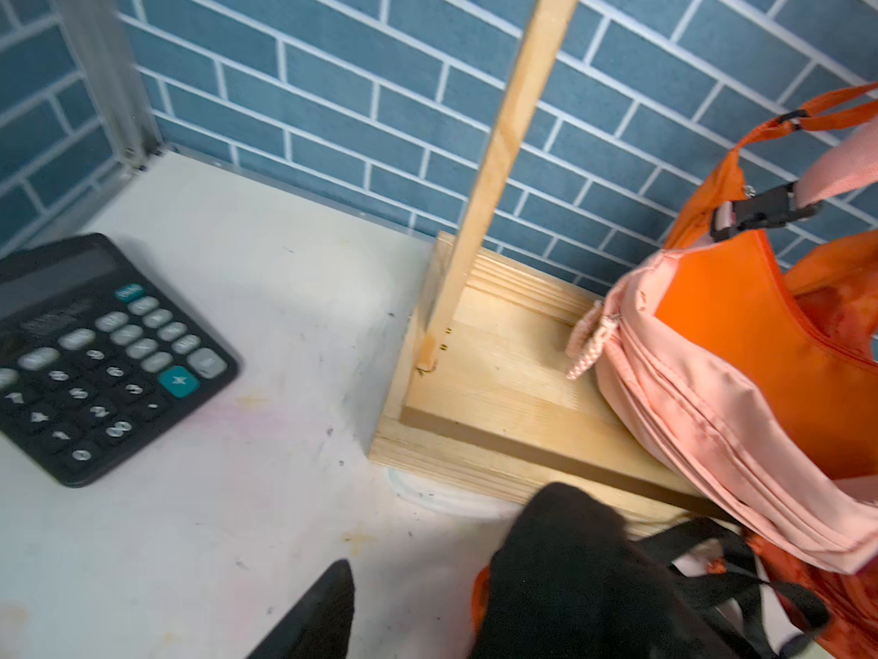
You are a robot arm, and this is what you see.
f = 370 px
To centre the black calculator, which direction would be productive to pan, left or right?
left

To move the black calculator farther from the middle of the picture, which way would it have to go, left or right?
left

